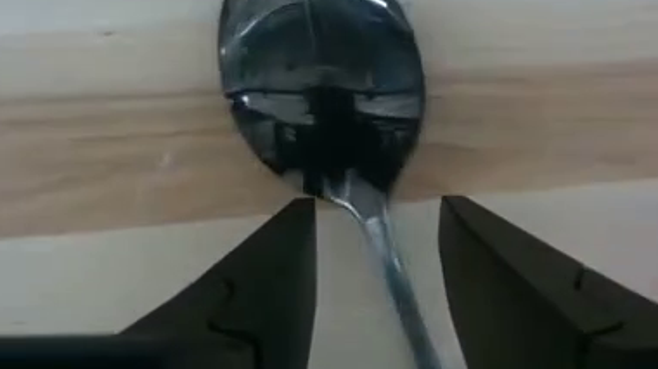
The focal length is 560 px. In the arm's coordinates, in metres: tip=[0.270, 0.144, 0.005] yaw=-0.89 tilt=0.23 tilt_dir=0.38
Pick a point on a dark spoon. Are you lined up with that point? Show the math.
Dark spoon: at (321, 56)
Going straight down, the gripper lands at: (378, 207)
Offset right in the image ~ -0.012 m
Offset up in the image ~ 0.031 m
Image right, in the arm's axes = (cos(yaw), sin(yaw)) = (cos(-0.89), sin(-0.89)) = (0.629, -0.777)
Image up, in the arm's axes = (-sin(yaw), cos(yaw)) = (0.777, 0.629)
Move = offset right * image right + offset up * image up = -0.012 * (0.629, -0.777) + 0.031 * (0.777, 0.629) = (0.017, 0.029) m
Goal = tip + move = (0.270, 0.144) + (0.017, 0.029) = (0.287, 0.173) m
Distance to move = sqrt(0.017**2 + 0.029**2) = 0.034 m
Lined up (within 0.02 m)? 0.034 >= 0.02, so no
